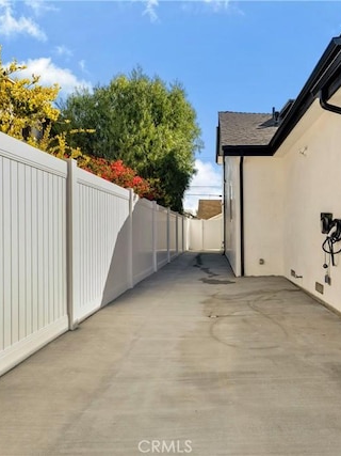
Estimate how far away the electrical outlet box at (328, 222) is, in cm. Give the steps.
Opposite edges: (326, 212), (327, 233)
True size ≈ 31.7 cm
Size in pixels = √((327 - 326)² + (233 - 212)²) = 21 px
Focal length ≈ 340 px
Distance = focal length × true size / size in pixels = 340 × 31.7 / 21 = 513.2 cm
